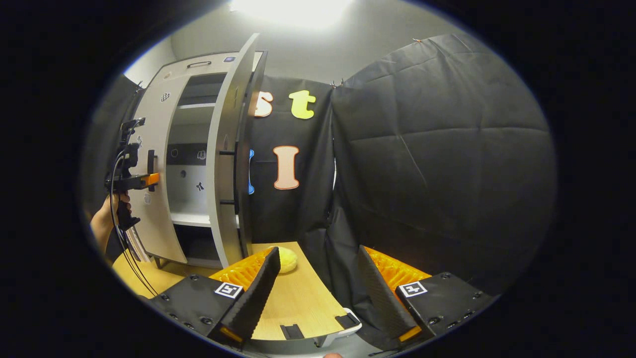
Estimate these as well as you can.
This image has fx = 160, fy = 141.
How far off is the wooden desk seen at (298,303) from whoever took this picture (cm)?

About 41.8cm.

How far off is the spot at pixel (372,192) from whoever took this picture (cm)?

About 69.0cm.

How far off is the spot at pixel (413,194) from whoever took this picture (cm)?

About 48.6cm.

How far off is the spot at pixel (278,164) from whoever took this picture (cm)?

About 94.0cm.

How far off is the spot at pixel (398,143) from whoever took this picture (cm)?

About 53.1cm.

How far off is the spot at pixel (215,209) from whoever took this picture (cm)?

About 21.6cm.

